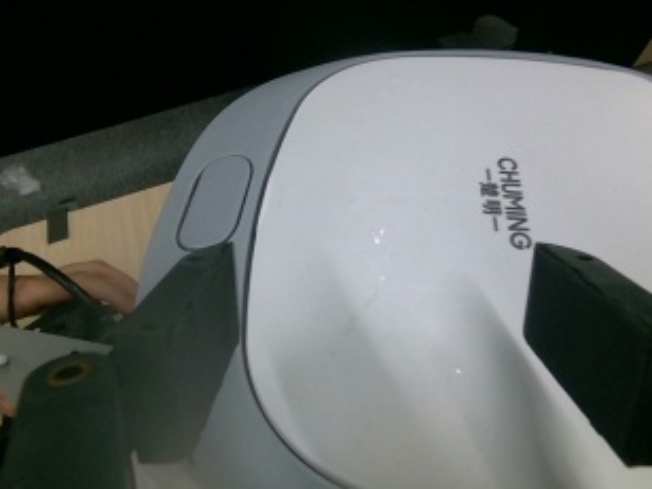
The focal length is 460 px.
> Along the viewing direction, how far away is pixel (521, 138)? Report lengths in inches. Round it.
6 in
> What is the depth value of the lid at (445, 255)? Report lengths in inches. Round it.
5 in
